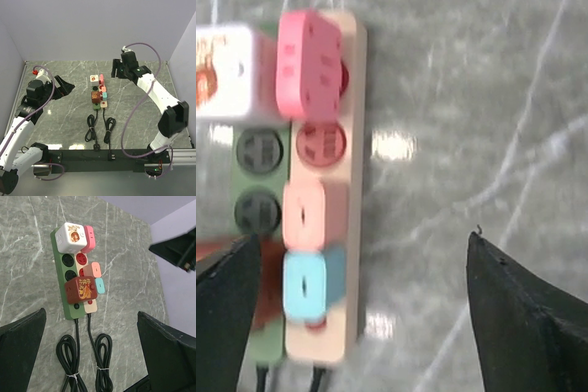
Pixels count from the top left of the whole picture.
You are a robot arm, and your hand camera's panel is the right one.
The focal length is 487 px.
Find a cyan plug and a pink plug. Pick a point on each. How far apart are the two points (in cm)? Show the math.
Cyan plug: pixel (311, 282), depth ≈ 29.7 cm
Pink plug: pixel (309, 64), depth ≈ 28.9 cm
Gap in the image plane ≈ 13.1 cm
Depth gap = 29.7 - 28.9 = 0.8 cm
Distance = √(gap in the image plane² + depth gap²) = √(13.1² + 0.8²) = 13.1 cm
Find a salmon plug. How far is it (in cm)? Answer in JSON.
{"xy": [313, 212], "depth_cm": 29.5}
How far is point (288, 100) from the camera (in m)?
0.284
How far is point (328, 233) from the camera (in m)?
0.301
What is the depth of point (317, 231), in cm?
29.5
